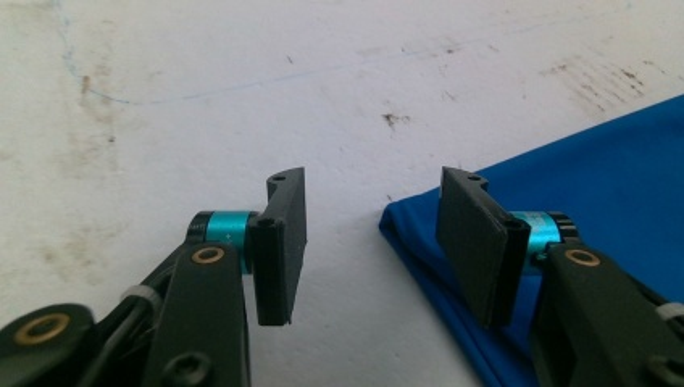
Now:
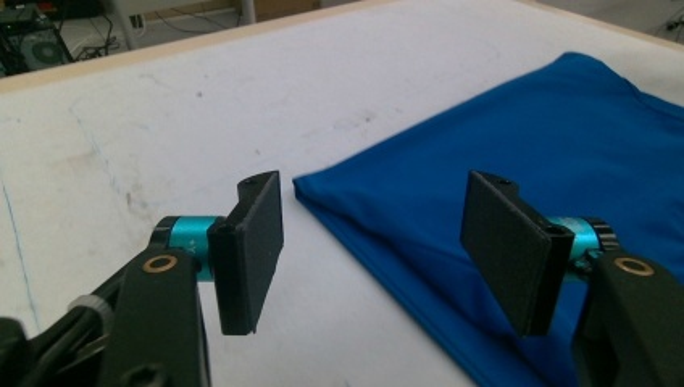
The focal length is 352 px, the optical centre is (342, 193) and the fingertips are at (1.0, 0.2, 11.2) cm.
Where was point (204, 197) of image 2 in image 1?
[200, 108]
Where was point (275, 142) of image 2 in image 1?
[317, 52]
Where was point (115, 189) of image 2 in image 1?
[68, 65]
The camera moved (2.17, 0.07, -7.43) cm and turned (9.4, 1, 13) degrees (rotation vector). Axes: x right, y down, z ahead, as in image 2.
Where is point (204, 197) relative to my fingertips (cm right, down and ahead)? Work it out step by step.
Same point in image 1: (200, 108)
Lens distortion: small
With the camera's turn undone = (200, 108) rotated by (-9.4, -1, -13) degrees = (187, 201)
Parallax in x = 187 - 204 = -17 px
Pixels from centre = 187 - 342 = -155 px
Depth = (focal length * move right - pixels from centre * move ahead) / parallax = (352 * 2.17 - (-155) * (-7.43)) / (-17) = (763.84 - 1151.65) / (-17) = -387.81 / (-17) = 22.8 cm
Right of the camera = (x - centre x) * depth / focal length = (204 - 342) * 22.8 / 352 = -8.9 cm
Down from the camera = (y - centre y) * depth / focal length = (197 - 193) * 22.8 / 352 = 0.3 cm
From the fingertips = (right, down, depth) - fingertips = (-8.9, 0.3, 22.8) - (1.0, 0.2, 11.2) = (-9.9, 0.1, 11.6) cm
Between the fingers? no
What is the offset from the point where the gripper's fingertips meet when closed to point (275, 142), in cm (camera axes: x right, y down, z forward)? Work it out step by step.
Same point in image 1: (317, 52)
Lens distortion: small
With the camera's turn undone = (317, 52) rotated by (-9.4, -1, -13) degrees = (289, 124)
Parallax in y = 124 - 142 = -18 px
Pixels from centre = 124 - 193 = -69 px
Depth = (focal length * move down - pixels from centre * move ahead) / parallax = (352 * 0.07 - (-69) * (-7.43)) / (-18) = (24.64 - 512.67) / (-18) = -488.03 / (-18) = 27.1 cm
Right of the camera = (x - centre x) * depth / focal length = (275 - 342) * 27.1 / 352 = -5.2 cm
Down from the camera = (y - centre y) * depth / focal length = (142 - 193) * 27.1 / 352 = -3.9 cm
From the fingertips = (right, down, depth) - fingertips = (-5.2, -3.9, 27.1) - (1.0, 0.2, 11.2) = (-6.2, -4.1, 15.9) cm
Between the fingers? no
